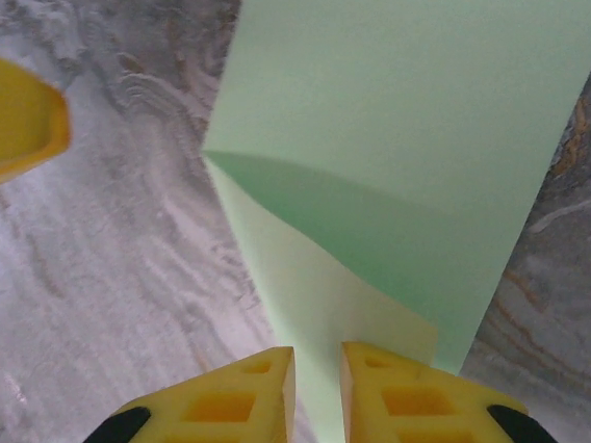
(1) Tell me how far the end effector's fingertips are from the pale green sheet at x=394, y=103. Use cm. Digits only.
Solution: 6.9
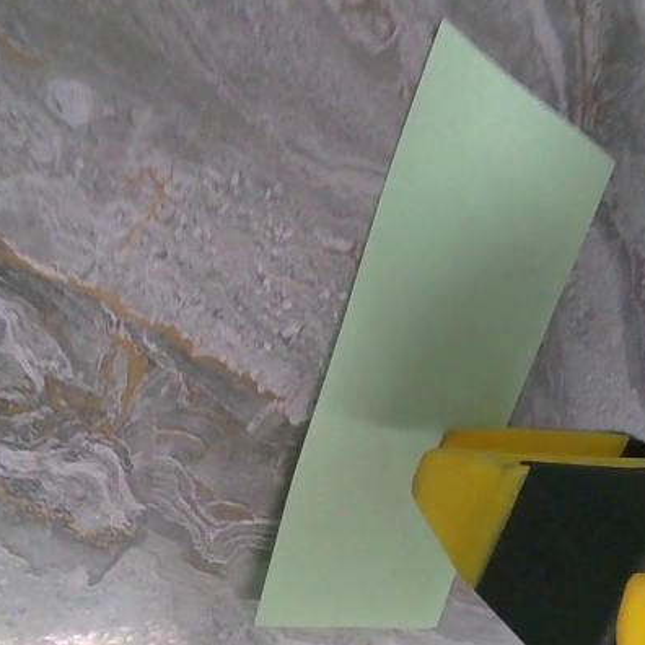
(2) Tell me how far the end effector's fingertips are from the paper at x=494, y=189. Use cm. Digits only.
Solution: 18.6
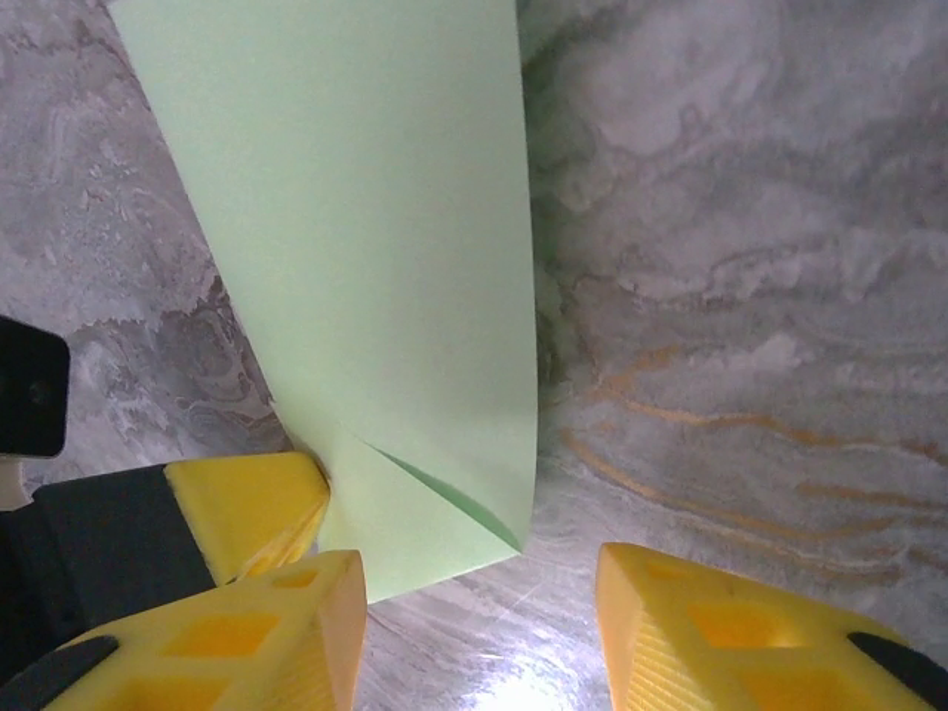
(3) Tell me how far the end effector's fingertips are from the paper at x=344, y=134. Use cm. Digits only.
Solution: 8.3
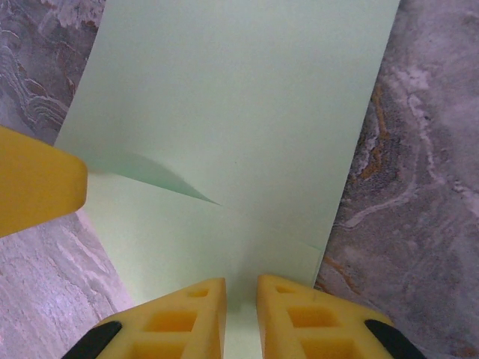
(4) Tell me how far the end effector's fingertips are from the paper at x=240, y=95. Use cm. Digits only.
Solution: 6.2
